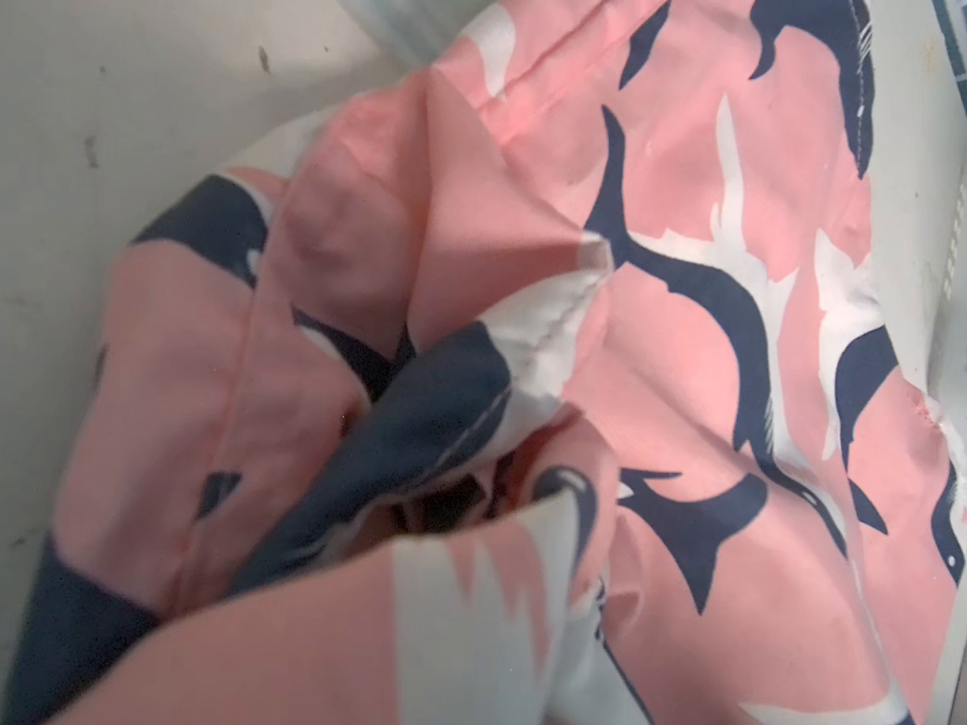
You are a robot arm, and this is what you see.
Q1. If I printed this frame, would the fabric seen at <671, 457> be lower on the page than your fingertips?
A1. no

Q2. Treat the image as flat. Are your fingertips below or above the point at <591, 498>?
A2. below

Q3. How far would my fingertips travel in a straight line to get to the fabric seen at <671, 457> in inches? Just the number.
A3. 2.9

